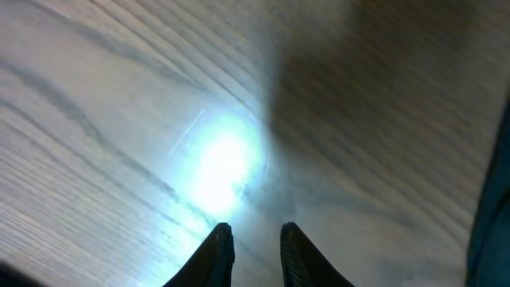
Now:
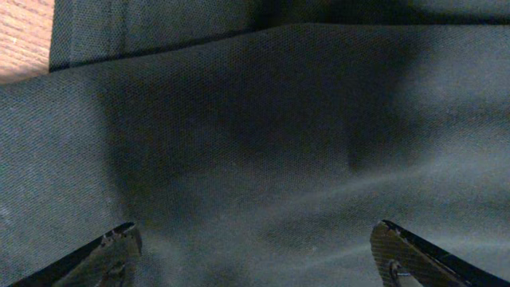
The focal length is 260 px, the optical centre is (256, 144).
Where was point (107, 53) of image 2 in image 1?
out of view
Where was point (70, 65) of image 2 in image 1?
out of view
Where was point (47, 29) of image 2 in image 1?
out of view
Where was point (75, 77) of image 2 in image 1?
out of view
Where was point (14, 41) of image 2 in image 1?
out of view
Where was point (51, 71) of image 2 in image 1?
out of view
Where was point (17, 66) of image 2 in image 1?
out of view
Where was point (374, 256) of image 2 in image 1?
on the gripper
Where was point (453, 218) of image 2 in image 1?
out of view
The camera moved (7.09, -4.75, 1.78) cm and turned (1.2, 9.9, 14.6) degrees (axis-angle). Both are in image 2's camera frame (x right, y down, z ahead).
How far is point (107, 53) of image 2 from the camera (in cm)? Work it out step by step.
Same point in image 1: out of view, so can't triangulate
Depth by eye ≈ 11.0 cm
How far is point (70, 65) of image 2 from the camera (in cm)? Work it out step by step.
Same point in image 1: out of view, so can't triangulate
Depth by eye ≈ 10.9 cm
